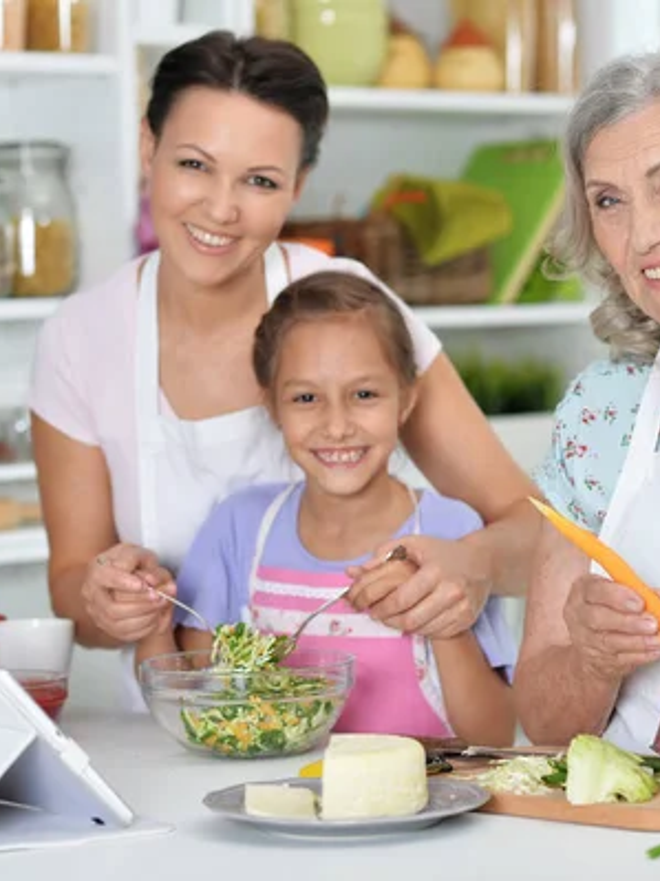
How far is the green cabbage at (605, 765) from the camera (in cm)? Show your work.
Edge pixels: (564, 783), (657, 783)
Real size ≈ 8.3 cm
Size in the image = 657 - 564 = 93 px
Focal length ≈ 1920 px
Depth = focal length × real size / size in the image = 1920 × 8.3 / 93 = 171.4 cm
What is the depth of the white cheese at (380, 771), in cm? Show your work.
Edge pixels: (320, 778), (427, 778)
Real size ≈ 9.2 cm
Size in the image = 427 - 320 = 107 px
Depth = focal length × real size / size in the image = 1920 × 9.2 / 107 = 165.1 cm
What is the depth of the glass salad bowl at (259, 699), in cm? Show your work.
Edge pixels: (138, 680), (353, 680)
Real size ≈ 22.9 cm
Size in the image = 353 - 138 = 215 px
Depth = focal length × real size / size in the image = 1920 × 22.9 / 215 = 204.5 cm
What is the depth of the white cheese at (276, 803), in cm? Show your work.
Edge pixels: (243, 799), (317, 803)
Real size ≈ 6.5 cm
Size in the image = √((317 - 243)² + (803 - 799)²) = 74 px
Depth = focal length × real size / size in the image = 1920 × 6.5 / 74 = 168.6 cm
